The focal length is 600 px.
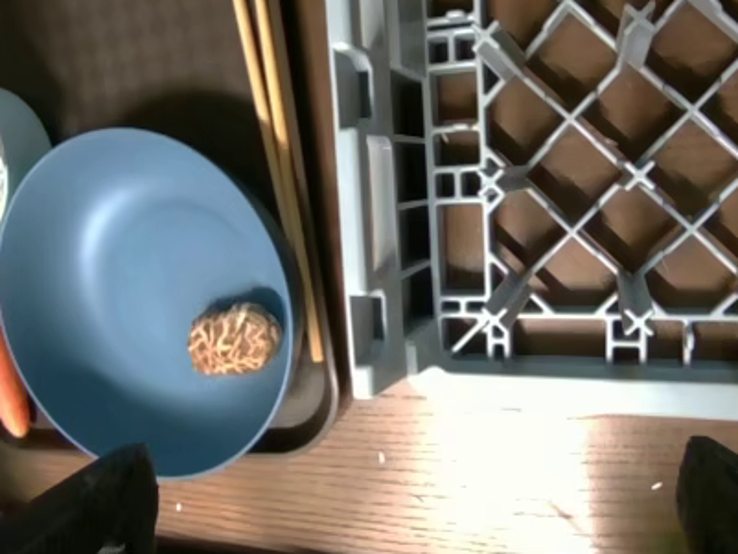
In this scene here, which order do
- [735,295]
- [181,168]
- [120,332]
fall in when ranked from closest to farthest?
[735,295] → [181,168] → [120,332]

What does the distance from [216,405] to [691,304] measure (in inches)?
10.98

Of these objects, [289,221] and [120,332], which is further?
[120,332]

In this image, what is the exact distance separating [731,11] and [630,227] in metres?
0.11

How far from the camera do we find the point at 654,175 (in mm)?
279

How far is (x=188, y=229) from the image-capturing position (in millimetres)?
377

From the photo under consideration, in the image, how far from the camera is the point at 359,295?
0.24m

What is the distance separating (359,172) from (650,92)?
151 mm

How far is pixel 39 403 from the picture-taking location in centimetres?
38.2

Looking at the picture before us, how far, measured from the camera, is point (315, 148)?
0.34 metres

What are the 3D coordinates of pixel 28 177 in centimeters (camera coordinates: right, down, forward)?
(-19.1, -5.6, 35.3)

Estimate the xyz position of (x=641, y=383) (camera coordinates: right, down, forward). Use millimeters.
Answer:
(130, 51, 274)

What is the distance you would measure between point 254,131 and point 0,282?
7.08 inches

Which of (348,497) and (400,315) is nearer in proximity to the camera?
(400,315)

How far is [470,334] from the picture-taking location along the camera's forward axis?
0.31m

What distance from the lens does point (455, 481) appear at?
35.1 centimetres

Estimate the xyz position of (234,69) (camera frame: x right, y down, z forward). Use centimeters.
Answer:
(-7.6, -12.0, 35.0)

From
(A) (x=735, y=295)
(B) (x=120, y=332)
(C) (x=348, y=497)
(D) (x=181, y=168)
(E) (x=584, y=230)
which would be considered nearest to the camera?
(A) (x=735, y=295)

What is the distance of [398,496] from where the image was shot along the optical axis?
366 millimetres

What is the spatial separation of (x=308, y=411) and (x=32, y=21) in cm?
30.4

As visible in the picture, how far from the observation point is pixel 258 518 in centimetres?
40.9

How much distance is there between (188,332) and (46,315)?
0.304 ft
